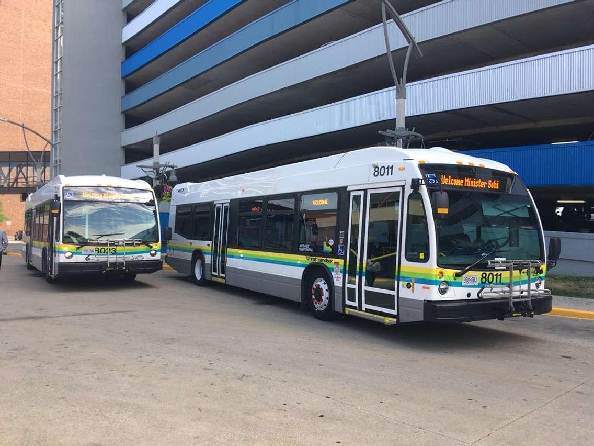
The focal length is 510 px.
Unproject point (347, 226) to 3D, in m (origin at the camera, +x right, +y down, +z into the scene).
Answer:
(0.90, 0.06, 8.93)

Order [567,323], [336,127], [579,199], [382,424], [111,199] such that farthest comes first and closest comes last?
[336,127] → [579,199] → [111,199] → [567,323] → [382,424]

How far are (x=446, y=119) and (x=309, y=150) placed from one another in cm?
1086

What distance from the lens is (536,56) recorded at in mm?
17109

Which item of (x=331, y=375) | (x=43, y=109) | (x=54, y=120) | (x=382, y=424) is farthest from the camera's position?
(x=43, y=109)

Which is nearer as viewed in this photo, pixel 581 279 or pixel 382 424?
pixel 382 424

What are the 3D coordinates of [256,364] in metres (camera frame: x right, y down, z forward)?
(-0.51, 1.79, 6.41)

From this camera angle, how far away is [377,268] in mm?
8195

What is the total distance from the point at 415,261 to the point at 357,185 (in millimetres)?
1963

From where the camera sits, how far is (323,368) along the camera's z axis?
6.34 meters

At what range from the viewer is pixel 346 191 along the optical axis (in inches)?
356

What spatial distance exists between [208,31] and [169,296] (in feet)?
81.1

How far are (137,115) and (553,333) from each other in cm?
4230

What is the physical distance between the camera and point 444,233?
7332mm

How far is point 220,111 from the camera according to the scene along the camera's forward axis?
3089cm

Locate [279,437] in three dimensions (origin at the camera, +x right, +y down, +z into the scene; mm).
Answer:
(-145, 1777, 4199)

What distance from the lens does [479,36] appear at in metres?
19.1

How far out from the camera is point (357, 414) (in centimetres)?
477

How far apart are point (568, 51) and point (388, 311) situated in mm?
12678

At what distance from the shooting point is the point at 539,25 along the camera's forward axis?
17891 millimetres

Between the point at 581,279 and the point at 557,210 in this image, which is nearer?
the point at 581,279

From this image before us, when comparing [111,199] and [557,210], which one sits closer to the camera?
[111,199]

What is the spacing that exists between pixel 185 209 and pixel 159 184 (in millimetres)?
12212
